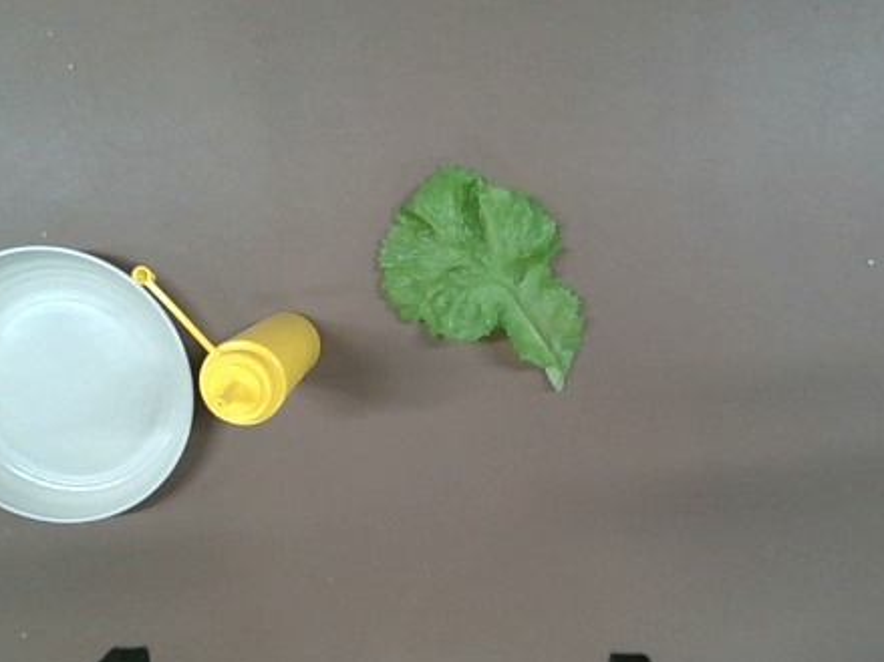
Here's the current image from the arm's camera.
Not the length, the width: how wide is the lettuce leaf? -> Roughly 5.6 inches
